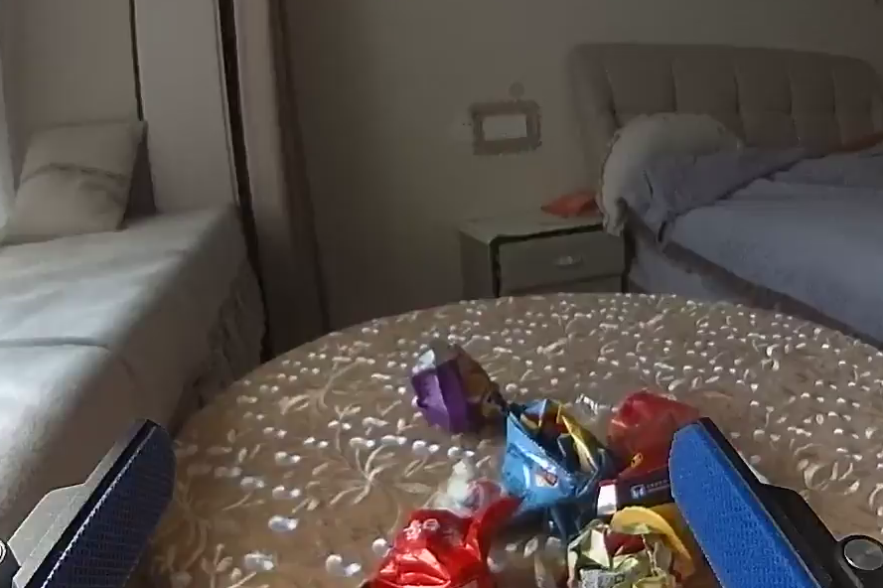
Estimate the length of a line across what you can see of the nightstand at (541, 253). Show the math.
True span ≈ 53.6 cm
Opposite edges: (461, 257), (622, 249)
Span in the image = √((622 − 461)² + (257 − 249)²) = 161 px
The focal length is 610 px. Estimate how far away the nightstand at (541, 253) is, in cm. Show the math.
Depth = focal length × true span / span in the image = 610 × 53.6 / 161 = 203.1 cm
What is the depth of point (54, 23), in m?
1.49
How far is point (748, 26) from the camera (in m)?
2.09
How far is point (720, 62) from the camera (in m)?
2.04
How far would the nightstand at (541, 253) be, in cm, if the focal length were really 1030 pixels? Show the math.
Depth = focal length × true span / span in the image = 1030 × 53.6 / 161 = 342.9 cm
